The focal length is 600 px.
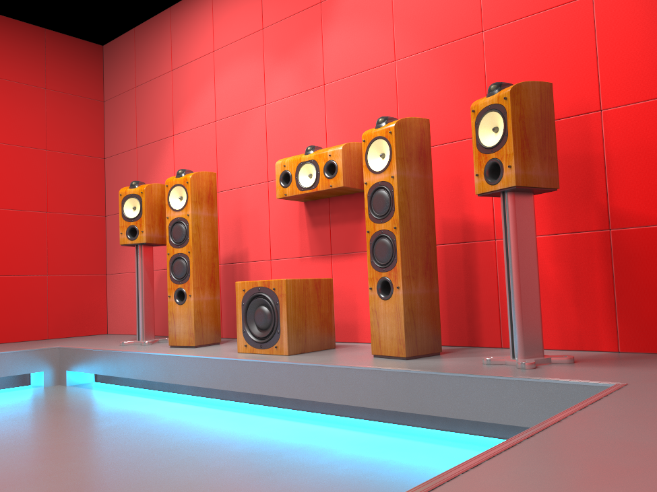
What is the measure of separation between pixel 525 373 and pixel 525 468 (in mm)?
1065

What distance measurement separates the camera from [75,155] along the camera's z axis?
16.1ft

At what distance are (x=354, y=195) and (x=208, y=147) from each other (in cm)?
137

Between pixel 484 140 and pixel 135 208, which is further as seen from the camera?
pixel 135 208

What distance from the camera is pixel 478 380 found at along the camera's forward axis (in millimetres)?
1973

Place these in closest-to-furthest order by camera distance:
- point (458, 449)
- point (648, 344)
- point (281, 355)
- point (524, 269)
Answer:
point (458, 449) → point (524, 269) → point (648, 344) → point (281, 355)

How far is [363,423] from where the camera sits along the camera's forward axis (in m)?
2.44

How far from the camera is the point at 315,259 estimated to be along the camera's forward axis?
3512mm

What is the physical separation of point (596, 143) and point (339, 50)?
1.57 meters

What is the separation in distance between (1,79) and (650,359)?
4.65 m

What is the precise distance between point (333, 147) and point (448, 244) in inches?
31.7

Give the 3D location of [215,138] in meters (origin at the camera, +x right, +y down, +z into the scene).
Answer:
(-0.78, -0.74, 4.15)

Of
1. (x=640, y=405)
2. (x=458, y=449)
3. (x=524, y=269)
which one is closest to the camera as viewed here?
(x=640, y=405)

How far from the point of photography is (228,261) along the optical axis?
4028 mm

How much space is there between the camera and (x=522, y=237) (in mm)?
2220

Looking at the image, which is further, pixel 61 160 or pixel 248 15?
pixel 61 160

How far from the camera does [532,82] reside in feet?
7.26

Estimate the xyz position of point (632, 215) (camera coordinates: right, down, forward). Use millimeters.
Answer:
(1221, -122, 2413)

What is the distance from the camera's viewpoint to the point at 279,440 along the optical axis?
2216 millimetres

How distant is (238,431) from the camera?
7.85 ft

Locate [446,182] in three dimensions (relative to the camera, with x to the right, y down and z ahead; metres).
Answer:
(0.58, -0.31, 2.96)

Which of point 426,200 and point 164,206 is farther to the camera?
point 164,206

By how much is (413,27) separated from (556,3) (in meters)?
0.74
